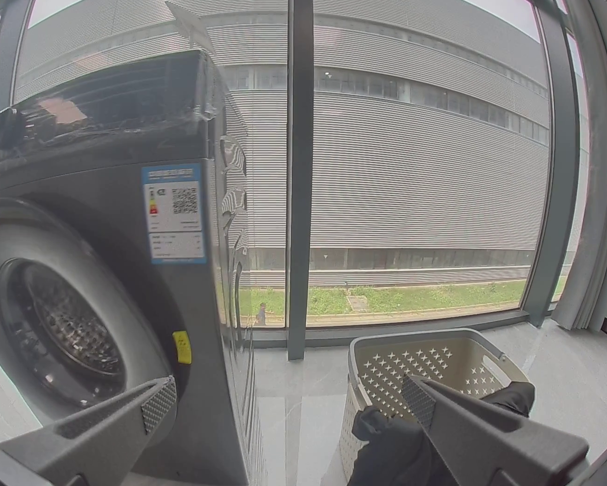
So how far is the surface at <135, 253> from the surface at <234, 236>?
Answer: approx. 17.6 cm
Determine the distance from the surface at <470, 213> to the surface at <111, 382>.
Answer: approx. 140.6 cm
How far back from the lens is the surface at <489, 319>?
Answer: approx. 114.0 cm
How far from the surface at <489, 319> is the surface at <243, 353>?
Answer: approx. 137.2 cm
Distance from camera to the surface at <470, 213> minus distance to the surface at <234, 236>: what is it?
Answer: approx. 62.2 cm
Distance of the surface at <311, 280> from the lens?
Answer: approx. 100.6 cm
What's the camera depth reading for the surface at <111, 382>?
Answer: approx. 33.4 cm
